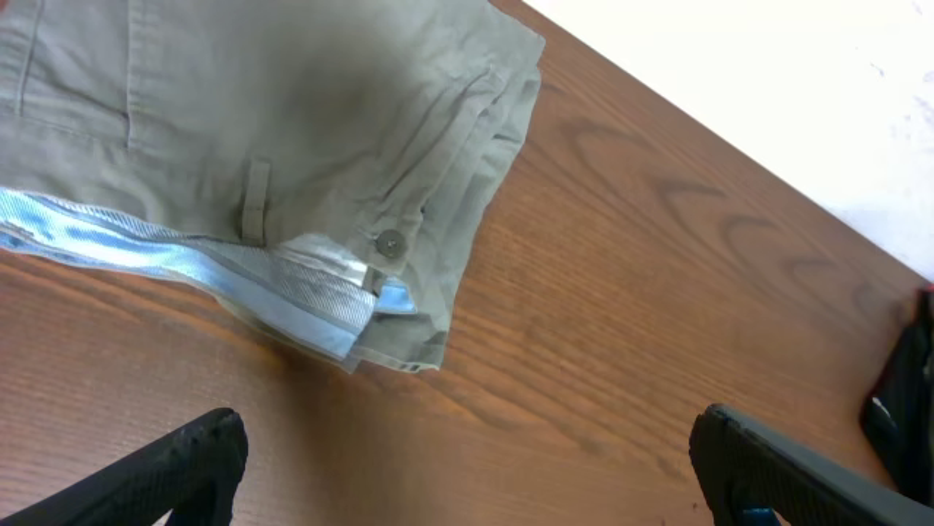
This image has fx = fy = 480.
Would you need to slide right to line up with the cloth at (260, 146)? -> No.
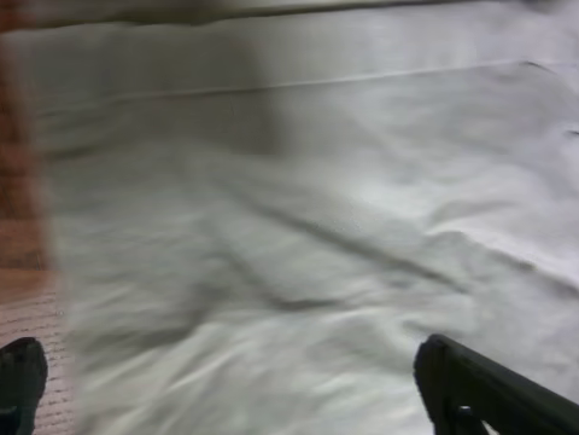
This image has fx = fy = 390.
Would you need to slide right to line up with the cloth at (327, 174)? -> Yes.
